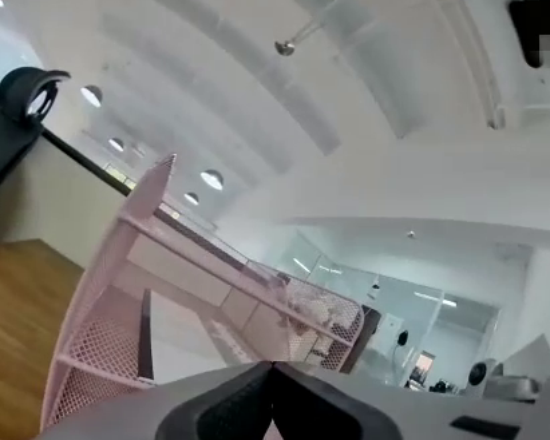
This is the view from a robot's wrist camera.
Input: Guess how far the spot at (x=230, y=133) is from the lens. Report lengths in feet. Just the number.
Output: 13
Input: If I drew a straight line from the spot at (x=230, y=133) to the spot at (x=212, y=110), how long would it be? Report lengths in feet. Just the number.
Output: 2
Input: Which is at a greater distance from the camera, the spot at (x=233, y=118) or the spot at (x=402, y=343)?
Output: spot at (x=233, y=118)
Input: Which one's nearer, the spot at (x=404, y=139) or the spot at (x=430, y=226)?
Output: spot at (x=430, y=226)
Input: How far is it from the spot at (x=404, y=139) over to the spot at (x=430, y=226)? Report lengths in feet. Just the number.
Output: 5
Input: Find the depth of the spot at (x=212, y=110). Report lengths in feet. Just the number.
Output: 12
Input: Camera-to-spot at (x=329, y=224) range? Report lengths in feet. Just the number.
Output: 9
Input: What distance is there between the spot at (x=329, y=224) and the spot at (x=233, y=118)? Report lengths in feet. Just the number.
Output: 9
